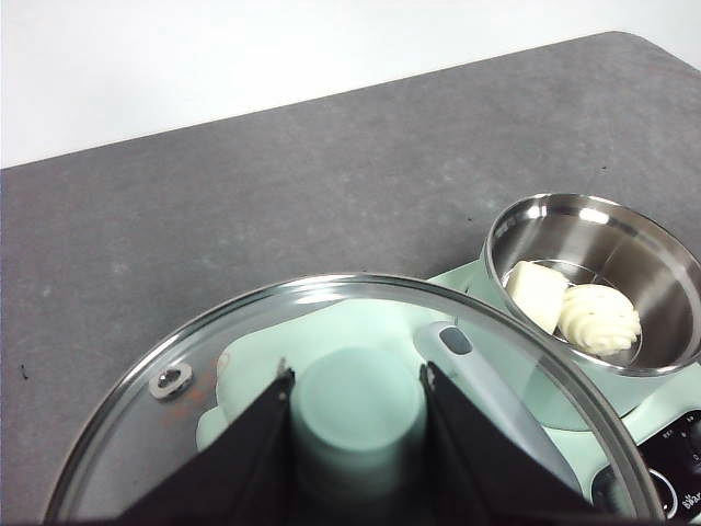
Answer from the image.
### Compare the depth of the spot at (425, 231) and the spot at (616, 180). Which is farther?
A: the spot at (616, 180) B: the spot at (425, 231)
A

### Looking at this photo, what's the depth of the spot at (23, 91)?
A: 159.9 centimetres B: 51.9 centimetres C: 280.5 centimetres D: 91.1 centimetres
B

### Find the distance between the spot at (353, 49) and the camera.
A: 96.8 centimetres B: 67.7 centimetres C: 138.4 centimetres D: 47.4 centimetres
B

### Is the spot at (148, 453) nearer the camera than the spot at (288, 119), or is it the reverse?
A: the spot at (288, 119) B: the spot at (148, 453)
B

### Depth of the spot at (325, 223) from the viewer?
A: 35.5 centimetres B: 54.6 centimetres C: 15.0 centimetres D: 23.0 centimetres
B

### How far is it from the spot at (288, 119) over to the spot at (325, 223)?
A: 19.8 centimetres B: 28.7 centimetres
A

